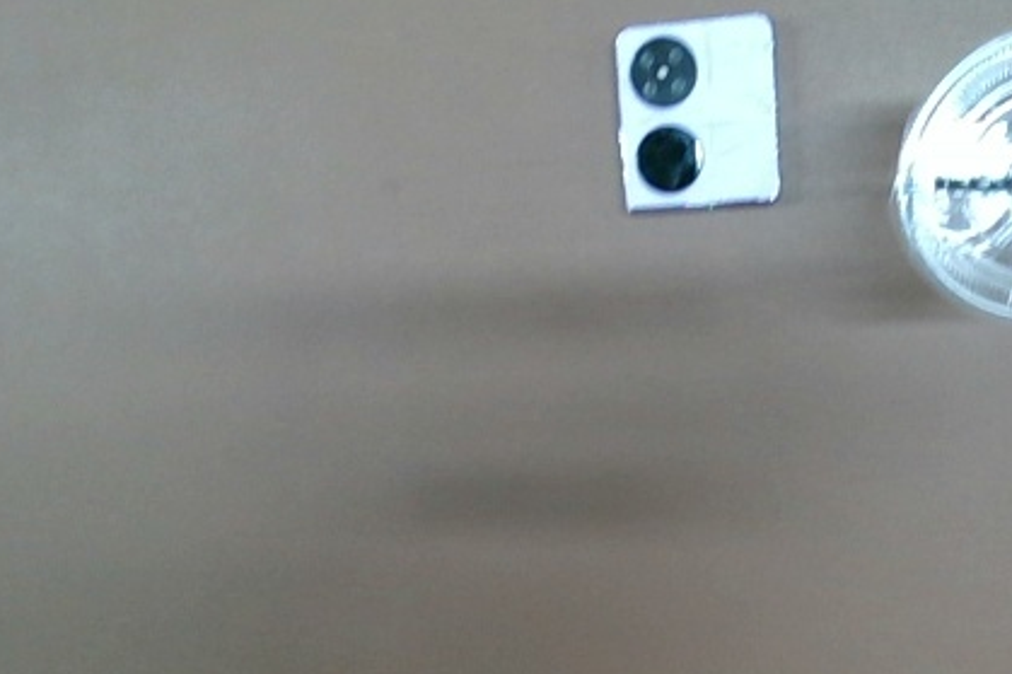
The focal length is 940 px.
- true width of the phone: 0.08 m.
